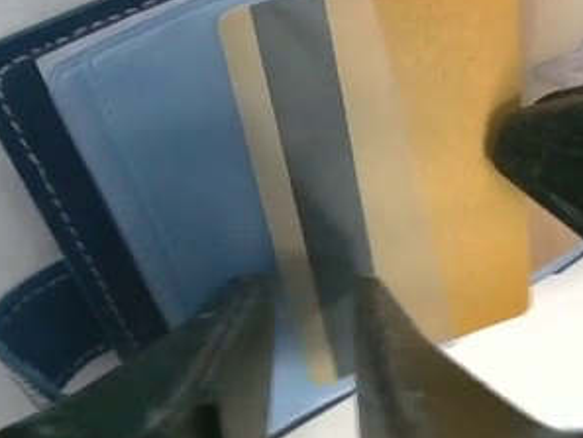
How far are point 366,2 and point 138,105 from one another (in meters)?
0.044

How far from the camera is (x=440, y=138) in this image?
15.4cm

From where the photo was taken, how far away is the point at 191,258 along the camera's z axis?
5.56 inches

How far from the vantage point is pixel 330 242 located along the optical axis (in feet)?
0.502

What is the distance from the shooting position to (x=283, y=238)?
0.148 metres

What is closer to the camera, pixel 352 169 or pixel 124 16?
pixel 124 16

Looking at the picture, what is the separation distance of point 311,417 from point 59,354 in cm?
6.3

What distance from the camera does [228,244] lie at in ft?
0.471

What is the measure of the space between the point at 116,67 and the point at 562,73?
0.312 ft

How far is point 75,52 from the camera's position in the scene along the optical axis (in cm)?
12.0

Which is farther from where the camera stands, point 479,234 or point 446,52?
point 479,234

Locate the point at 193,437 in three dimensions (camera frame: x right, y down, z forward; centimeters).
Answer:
(-1.1, 2.4, 8.4)

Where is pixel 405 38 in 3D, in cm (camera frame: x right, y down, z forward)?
(2.1, -3.4, 14.2)

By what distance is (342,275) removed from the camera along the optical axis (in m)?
0.157

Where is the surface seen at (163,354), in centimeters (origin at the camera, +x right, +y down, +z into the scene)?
(-1.6, 1.7, 10.0)

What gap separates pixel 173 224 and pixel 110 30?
0.035 metres

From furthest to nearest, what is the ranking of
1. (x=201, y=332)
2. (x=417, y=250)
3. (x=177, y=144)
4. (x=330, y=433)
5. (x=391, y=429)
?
(x=330, y=433), (x=417, y=250), (x=177, y=144), (x=201, y=332), (x=391, y=429)

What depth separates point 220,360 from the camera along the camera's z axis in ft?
0.332

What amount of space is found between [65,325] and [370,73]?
7.2cm

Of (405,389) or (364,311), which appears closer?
(405,389)

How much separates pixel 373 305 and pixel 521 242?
68 mm

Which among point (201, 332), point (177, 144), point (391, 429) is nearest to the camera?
point (391, 429)

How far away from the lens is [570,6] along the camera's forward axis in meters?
0.156
